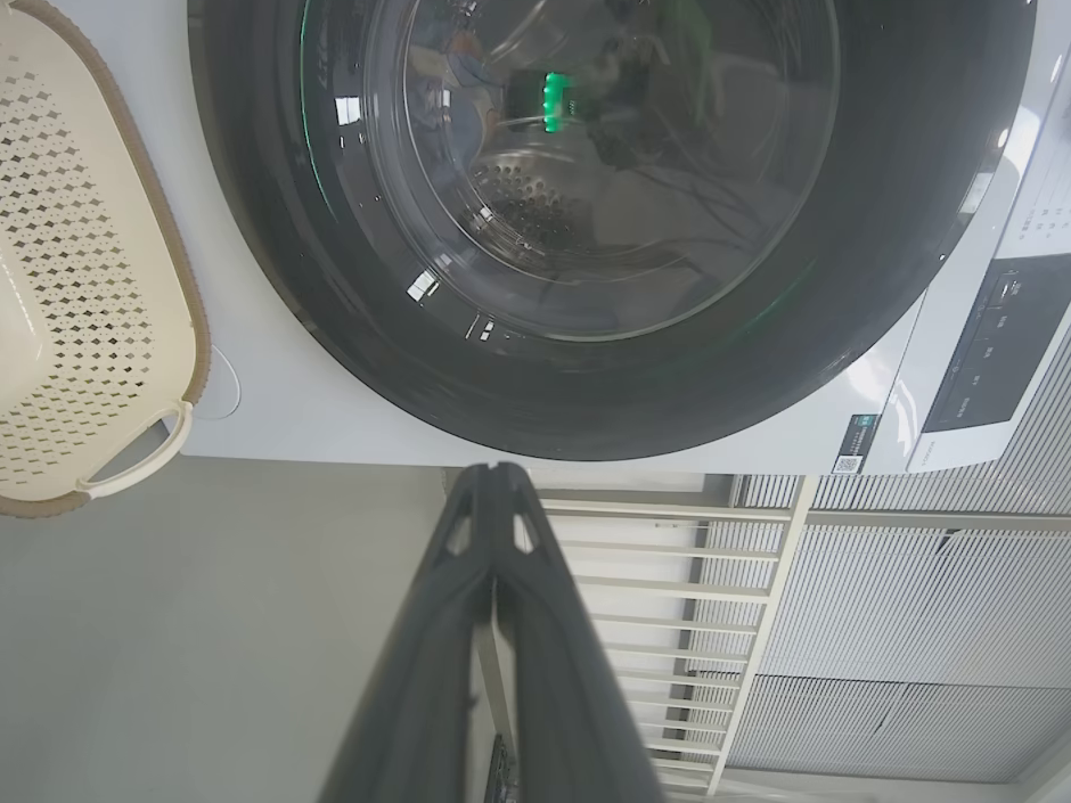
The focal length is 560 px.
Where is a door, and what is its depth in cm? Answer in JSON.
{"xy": [578, 380], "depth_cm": 41.9}
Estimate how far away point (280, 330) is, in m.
0.476
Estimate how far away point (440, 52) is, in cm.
36.6
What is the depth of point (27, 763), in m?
0.429
